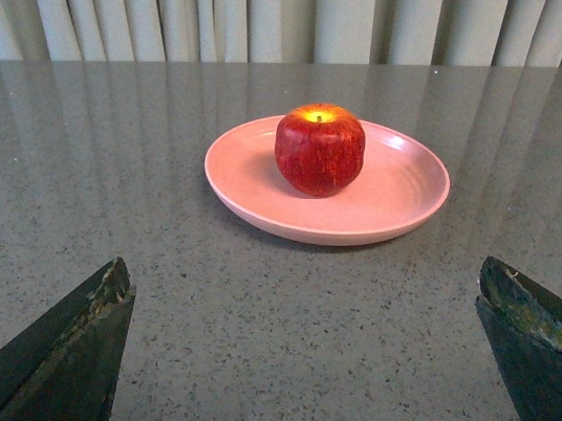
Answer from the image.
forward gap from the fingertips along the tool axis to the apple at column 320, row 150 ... 7.6 inches
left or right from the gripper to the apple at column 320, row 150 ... right
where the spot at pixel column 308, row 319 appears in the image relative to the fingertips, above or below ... below
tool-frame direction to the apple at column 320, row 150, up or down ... down
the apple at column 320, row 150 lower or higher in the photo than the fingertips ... higher
